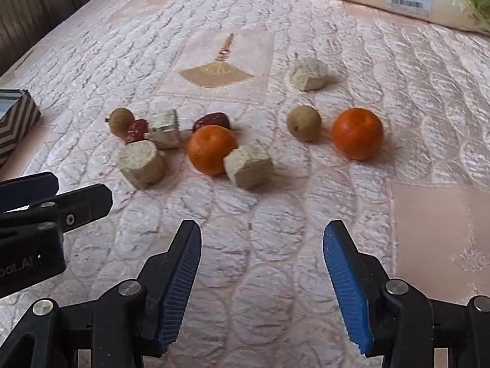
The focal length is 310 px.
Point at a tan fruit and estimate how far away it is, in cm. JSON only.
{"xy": [303, 120], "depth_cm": 20.0}
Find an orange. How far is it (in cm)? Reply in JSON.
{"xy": [358, 131], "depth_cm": 18.0}
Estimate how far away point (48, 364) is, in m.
0.044
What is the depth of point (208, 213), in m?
0.180
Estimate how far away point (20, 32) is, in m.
0.506
